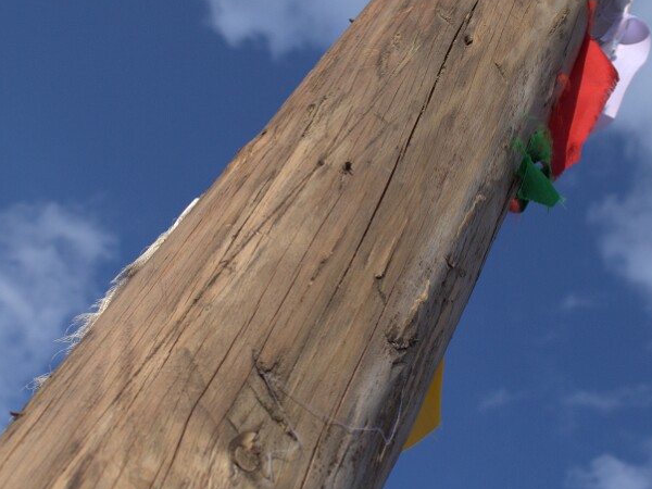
Q1. Depth reading at the red fabric ribbon @ 580,104 in m? Return JSON.
A1. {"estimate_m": 1.91}

